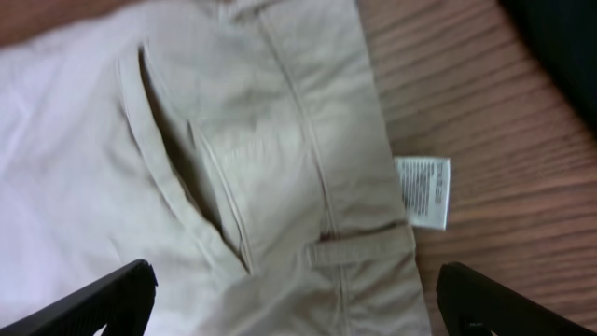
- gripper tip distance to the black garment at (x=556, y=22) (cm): 18.7
